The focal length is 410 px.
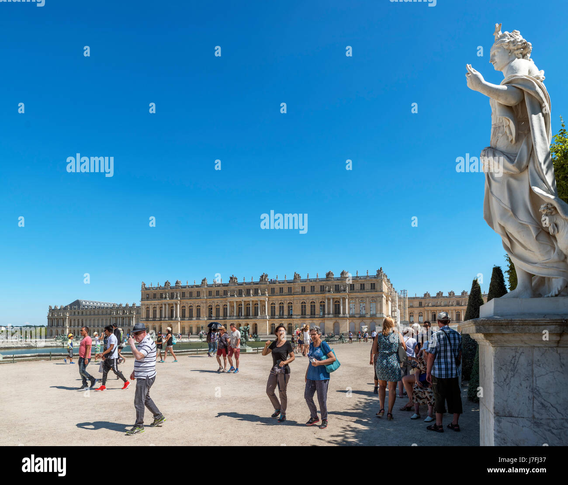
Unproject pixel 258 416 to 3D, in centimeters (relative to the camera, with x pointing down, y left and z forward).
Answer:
(293, 43, 695)

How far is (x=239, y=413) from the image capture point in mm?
7102

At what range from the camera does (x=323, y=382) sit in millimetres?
6191

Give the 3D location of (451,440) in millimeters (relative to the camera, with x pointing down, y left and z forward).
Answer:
(2638, -2237, 5496)

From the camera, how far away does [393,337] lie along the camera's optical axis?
664 cm

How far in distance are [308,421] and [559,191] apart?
26.9 feet

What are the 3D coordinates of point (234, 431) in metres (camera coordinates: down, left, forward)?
(2.70, 0.71, 5.88)

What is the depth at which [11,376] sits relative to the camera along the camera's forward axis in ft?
40.2

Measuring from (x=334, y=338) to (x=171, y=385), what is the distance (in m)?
41.5

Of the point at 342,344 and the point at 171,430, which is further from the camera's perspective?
the point at 342,344

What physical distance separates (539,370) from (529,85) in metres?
2.35

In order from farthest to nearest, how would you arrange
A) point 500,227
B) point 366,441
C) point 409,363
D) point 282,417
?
point 409,363 > point 282,417 > point 366,441 > point 500,227

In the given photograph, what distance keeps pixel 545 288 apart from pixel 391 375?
141 inches

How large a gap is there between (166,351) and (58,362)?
4.20 meters

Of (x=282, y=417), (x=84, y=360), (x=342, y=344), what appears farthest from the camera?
(x=342, y=344)

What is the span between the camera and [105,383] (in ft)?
32.9

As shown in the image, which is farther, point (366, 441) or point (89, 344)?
point (89, 344)

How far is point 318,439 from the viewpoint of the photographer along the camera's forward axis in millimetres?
5488

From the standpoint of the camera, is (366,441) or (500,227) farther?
(366,441)

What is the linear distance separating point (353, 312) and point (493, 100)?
7730 centimetres

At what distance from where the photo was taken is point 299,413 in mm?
7074

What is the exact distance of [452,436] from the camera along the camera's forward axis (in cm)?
569

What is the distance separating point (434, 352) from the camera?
19.4 ft
